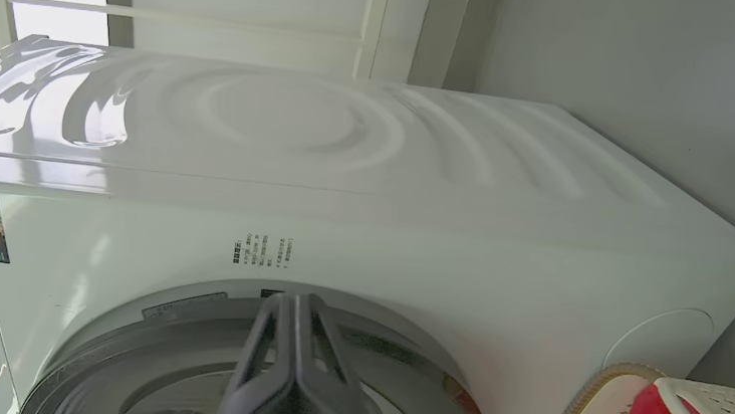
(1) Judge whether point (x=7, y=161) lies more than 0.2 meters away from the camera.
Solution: yes
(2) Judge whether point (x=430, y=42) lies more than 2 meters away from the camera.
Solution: no
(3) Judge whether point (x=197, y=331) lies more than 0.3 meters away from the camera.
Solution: yes
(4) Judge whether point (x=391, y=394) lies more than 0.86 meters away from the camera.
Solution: no
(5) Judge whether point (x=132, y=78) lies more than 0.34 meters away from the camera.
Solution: yes
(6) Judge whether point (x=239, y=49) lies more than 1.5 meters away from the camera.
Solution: no
